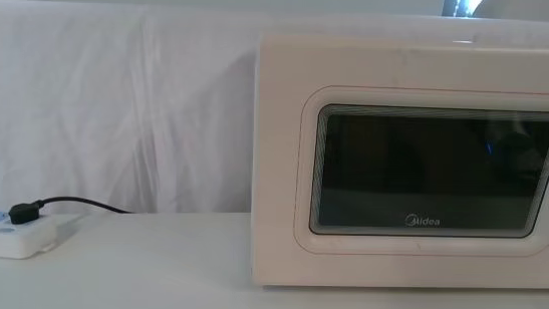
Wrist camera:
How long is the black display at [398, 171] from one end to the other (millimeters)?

228 mm or so.

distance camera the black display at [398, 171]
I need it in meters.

0.371 m, roughly.

